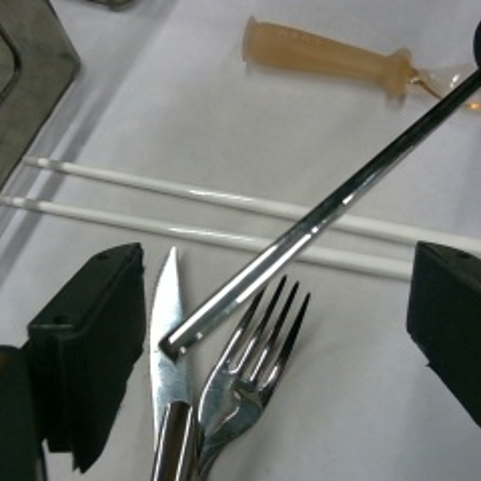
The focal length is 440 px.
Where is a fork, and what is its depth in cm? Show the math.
Pixel: (243, 381)
Edge pixels: (217, 365), (271, 392)
Size in the image = √((271 - 217)² + (392 - 365)²) = 60 px
Actual size ≈ 2.2 cm
Depth = focal length · actual size / size in the image = 440 · 2.2 / 60 = 16.1 cm
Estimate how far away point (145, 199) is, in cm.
19.7
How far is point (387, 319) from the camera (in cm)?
16.9
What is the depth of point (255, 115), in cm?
20.8
